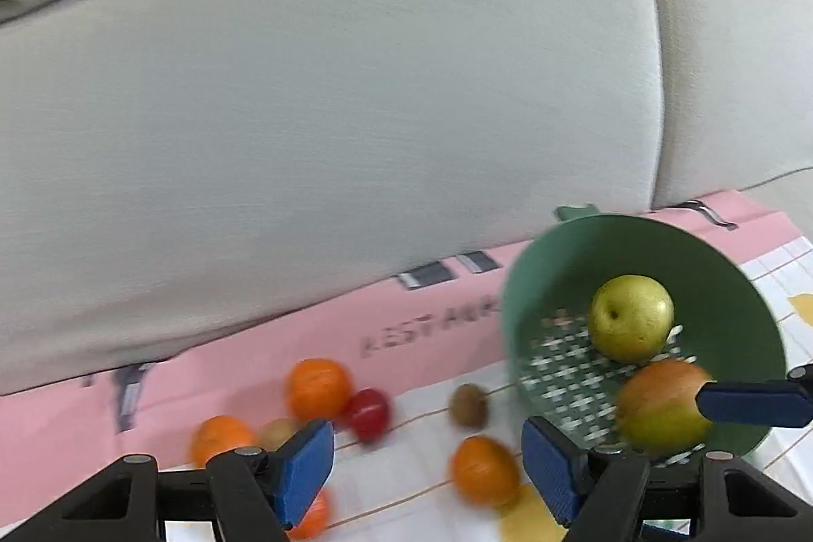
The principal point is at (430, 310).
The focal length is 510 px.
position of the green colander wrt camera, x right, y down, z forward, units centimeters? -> [22.2, 2.0, 33.8]
